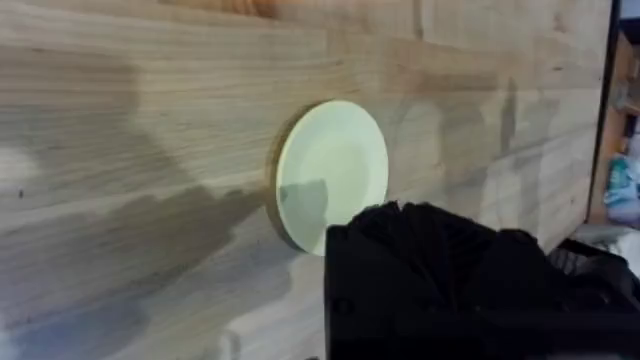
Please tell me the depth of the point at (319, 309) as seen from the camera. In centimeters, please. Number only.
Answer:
28.3
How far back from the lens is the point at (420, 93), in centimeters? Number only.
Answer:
34.1
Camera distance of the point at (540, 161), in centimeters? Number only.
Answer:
60.0
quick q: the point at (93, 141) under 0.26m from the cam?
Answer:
yes
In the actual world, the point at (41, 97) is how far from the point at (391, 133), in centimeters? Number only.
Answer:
24.5
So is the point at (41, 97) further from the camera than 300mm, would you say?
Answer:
no
